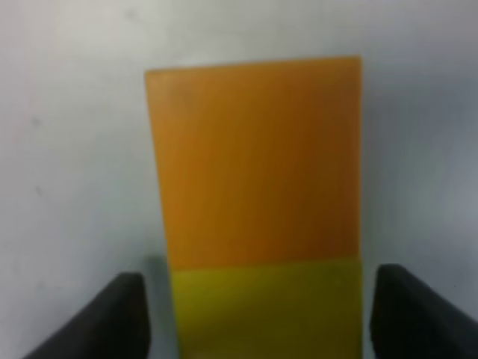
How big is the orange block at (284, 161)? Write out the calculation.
Physical size ≈ 4.5 cm
Edges: (159, 171), (359, 156)
Size in pixels = sqrt((359 - 159)^2 + (171 - 156)^2) = 201 px
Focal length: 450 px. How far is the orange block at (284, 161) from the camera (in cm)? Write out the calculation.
Depth = focal length * physical size / size in pixels = 450 * 4.5 / 201 = 10.1 cm
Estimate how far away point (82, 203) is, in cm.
12.7
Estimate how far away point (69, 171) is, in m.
0.125
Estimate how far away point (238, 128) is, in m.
0.098
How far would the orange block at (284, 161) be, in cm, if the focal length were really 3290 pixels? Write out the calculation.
Depth = focal length * physical size / size in pixels = 3290 * 4.5 / 201 = 73.7 cm
